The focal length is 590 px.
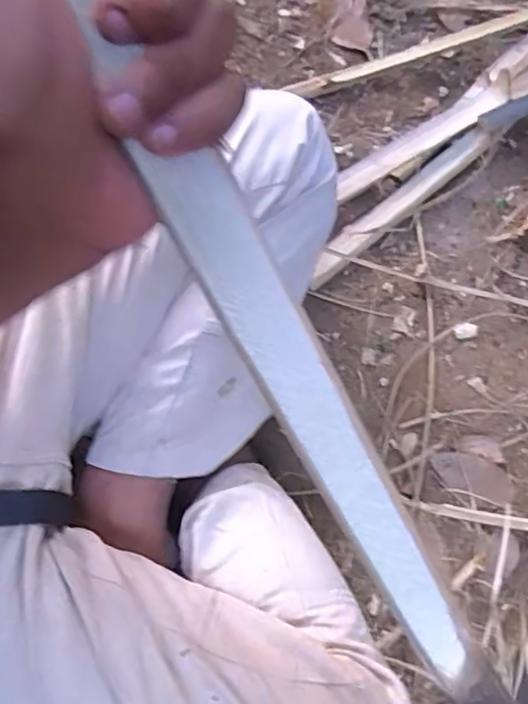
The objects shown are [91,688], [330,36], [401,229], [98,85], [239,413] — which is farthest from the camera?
[330,36]

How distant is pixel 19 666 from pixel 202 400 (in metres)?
0.23

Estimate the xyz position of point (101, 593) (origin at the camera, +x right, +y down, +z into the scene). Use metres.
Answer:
(-0.109, 0.166, 0.416)

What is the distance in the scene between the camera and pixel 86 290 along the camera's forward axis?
464mm

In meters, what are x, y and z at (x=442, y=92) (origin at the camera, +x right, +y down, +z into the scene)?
(0.255, -0.367, 0.814)

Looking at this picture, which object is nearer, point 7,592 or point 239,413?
point 7,592

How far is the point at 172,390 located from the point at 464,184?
0.49 m

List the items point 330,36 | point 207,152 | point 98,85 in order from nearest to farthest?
point 98,85 < point 207,152 < point 330,36

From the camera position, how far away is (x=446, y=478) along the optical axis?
24.18 inches

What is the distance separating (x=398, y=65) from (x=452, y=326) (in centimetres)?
39.9

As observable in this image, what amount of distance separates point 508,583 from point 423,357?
10.13 inches

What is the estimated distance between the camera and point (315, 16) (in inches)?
35.18

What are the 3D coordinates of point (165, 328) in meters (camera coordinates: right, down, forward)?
(-0.077, -0.019, 0.494)

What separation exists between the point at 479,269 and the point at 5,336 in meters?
0.53

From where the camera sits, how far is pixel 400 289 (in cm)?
71.0

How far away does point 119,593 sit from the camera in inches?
16.50

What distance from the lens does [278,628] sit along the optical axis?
1.420ft

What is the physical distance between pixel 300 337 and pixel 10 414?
280 mm

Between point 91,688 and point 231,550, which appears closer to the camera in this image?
point 91,688

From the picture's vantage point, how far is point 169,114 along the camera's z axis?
197 millimetres

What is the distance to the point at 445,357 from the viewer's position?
671 millimetres

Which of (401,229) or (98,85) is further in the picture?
(401,229)

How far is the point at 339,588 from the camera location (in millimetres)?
472
